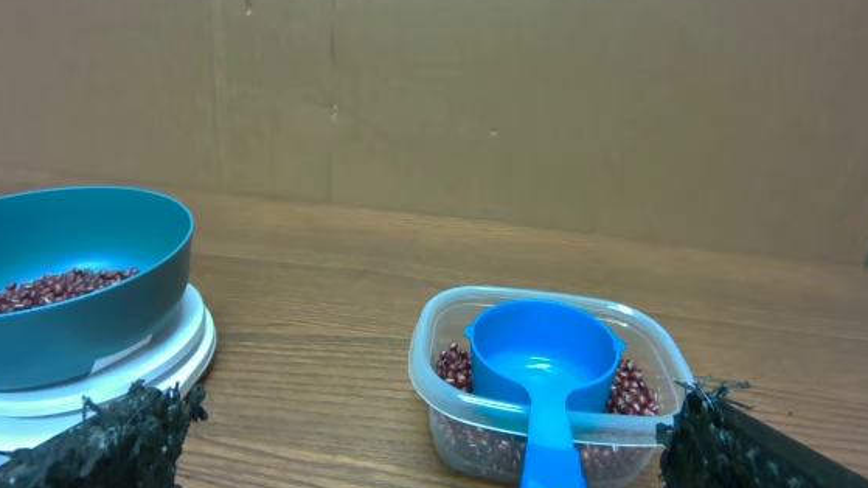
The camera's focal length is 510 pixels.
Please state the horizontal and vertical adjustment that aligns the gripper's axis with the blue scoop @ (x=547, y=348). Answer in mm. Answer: 76 millimeters to the right / 143 millimeters down.
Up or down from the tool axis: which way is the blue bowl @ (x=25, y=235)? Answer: Down.
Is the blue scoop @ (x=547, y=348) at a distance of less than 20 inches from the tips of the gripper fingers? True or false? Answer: True.
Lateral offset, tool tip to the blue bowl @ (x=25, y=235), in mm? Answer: 298 millimeters to the left.
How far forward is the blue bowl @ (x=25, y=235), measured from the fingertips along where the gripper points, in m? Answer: 0.254 meters.
